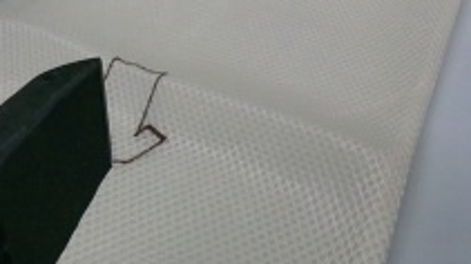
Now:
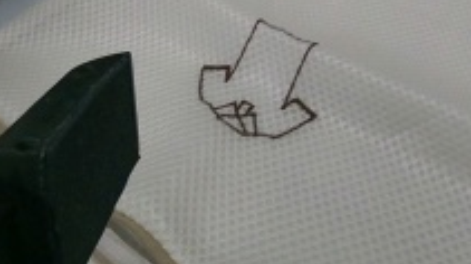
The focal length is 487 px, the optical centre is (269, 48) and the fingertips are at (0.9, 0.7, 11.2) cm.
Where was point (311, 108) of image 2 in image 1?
[161, 132]
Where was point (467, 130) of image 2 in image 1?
[302, 137]
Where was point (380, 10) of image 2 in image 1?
[232, 37]
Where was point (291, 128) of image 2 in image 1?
[141, 152]
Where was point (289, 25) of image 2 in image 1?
[144, 60]
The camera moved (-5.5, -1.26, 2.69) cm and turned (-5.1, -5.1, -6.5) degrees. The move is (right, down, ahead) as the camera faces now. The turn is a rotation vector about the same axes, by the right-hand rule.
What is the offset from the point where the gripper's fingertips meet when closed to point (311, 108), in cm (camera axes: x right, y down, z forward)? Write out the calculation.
In image 1: (161, 132)
Lens distortion: small
With the camera's turn undone = (161, 132) rotated by (5.1, 5.1, 6.5) degrees = (200, 77)
Shift in x = 200 - 311 = -111 px
Pixels from centre = 200 - 269 = -69 px
Depth = (focal length * move right - pixels from centre * move ahead) / shift = (487 * (-5.5) - (-69) * 2.69) / (-111) = (-2678.5 - (-185.61)) / (-111) = -2492.89 / (-111) = 22.5 cm
Right of the camera = (x - centre x) * depth / focal length = (311 - 269) * 22.5 / 487 = 1.9 cm
Down from the camera = (y - centre y) * depth / focal length = (108 - 48) * 22.5 / 487 = 2.8 cm
Offset = (right, down, depth) - fingertips = (1.9, 2.8, 22.5) - (0.9, 0.7, 11.2) = (1.0, 2.1, 11.3) cm
Between the fingers? no
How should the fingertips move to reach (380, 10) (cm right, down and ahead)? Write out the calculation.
In image 1: (232, 37)
Lens distortion: small
With the camera's turn undone = (232, 37) rotated by (5.1, 5.1, 6.5) degrees = (279, -8)
Shift in x = 279 - 380 = -101 px
Pixels from centre = 279 - 269 = 10 px
Depth = (focal length * move right - pixels from centre * move ahead) / shift = (487 * (-5.5) - 10 * 2.69) / (-101) = (-2678.5 - 26.9) / (-101) = -2705.4 / (-101) = 26.8 cm
Right of the camera = (x - centre x) * depth / focal length = (380 - 269) * 26.8 / 487 = 6.1 cm
Down from the camera = (y - centre y) * depth / focal length = (10 - 48) * 26.8 / 487 = -2.1 cm
Offset = (right, down, depth) - fingertips = (6.1, -2.1, 26.8) - (0.9, 0.7, 11.2) = (5.2, -2.8, 15.6) cm
Between the fingers? no
